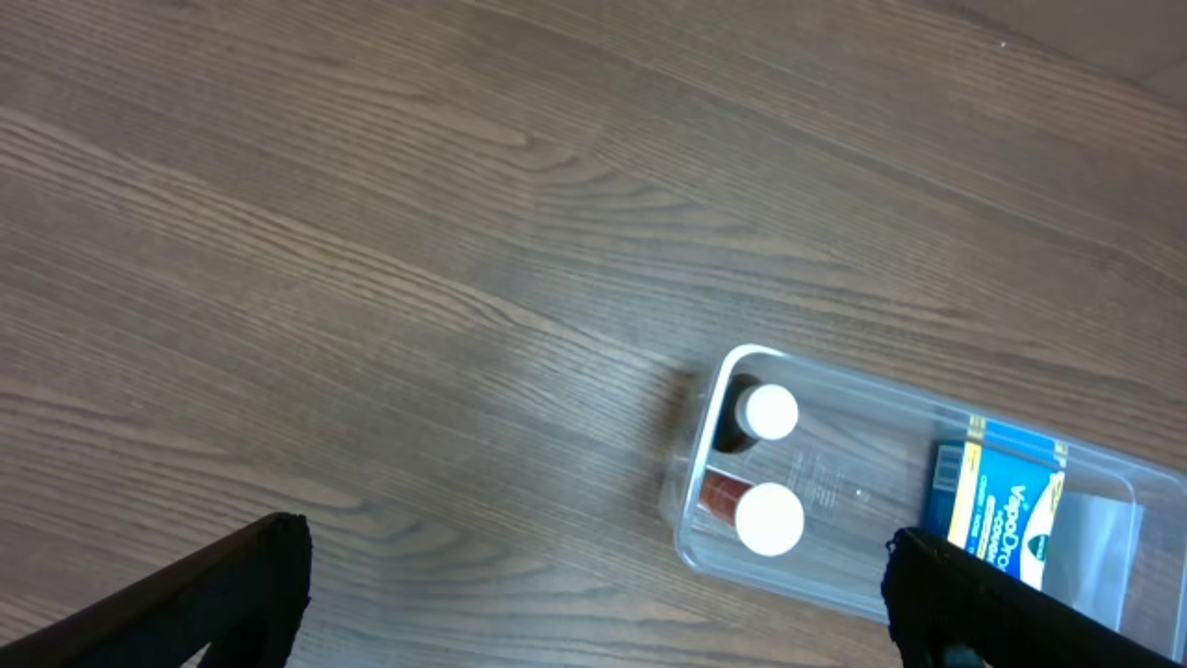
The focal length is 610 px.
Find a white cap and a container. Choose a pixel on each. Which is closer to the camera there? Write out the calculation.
White cap: at (768, 516), depth ≈ 29.2 cm
Container: at (850, 461), depth ≈ 44.7 cm
Compare the depths: 29.2 < 44.7
Closer to the camera: white cap
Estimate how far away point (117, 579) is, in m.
0.377
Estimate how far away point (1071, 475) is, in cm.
40.4
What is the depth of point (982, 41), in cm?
50.8
